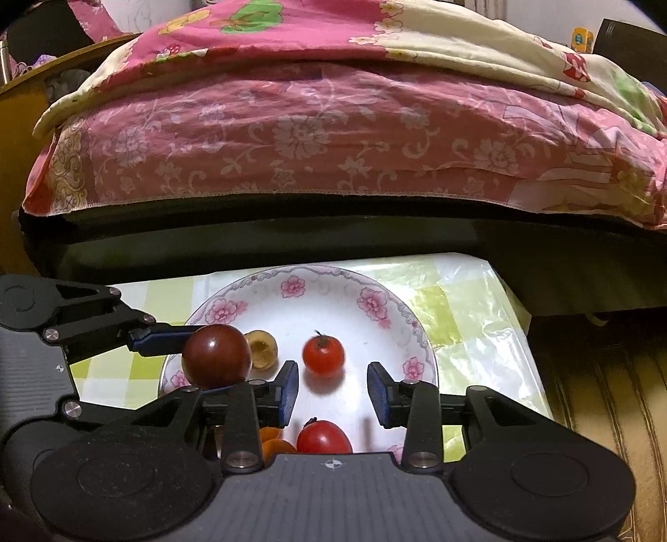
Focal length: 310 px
[INFO] depth at the point at column 314, row 414: 192 millimetres.
[INFO] can see the plate: Yes.
[INFO] the point at column 182, row 292/the small red cherry tomato at column 323, row 355 farther from lens: The point at column 182, row 292.
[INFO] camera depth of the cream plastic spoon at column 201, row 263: Can't see any cream plastic spoon.
